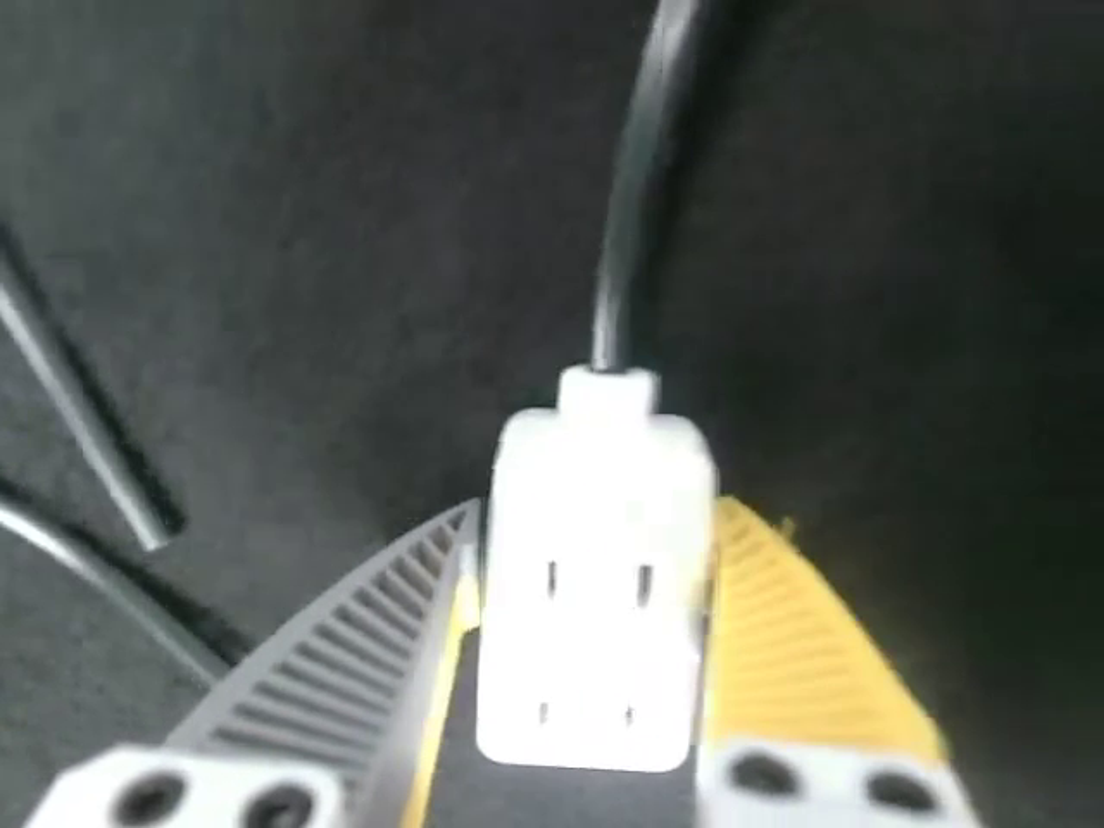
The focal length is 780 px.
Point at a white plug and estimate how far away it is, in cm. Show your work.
Position in the image: (604, 490)
Endpoints: (584, 766), (611, 374)
Span in the image = √((611 - 584)² + (766 - 374)²) = 393 px
Actual span ≈ 5.7 cm
Distance from the camera = focal length × actual span / span in the image = 780 × 5.7 / 393 = 11.3 cm
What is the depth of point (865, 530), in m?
0.121
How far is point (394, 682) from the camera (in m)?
0.089
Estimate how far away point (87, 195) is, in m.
0.120
